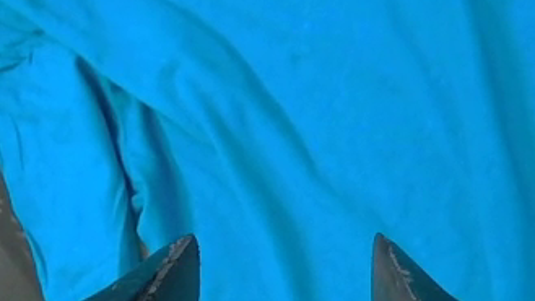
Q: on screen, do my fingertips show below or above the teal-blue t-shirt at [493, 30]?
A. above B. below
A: B.
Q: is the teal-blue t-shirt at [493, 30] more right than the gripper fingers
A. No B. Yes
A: B.
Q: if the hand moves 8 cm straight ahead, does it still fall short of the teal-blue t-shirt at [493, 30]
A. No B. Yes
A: B.
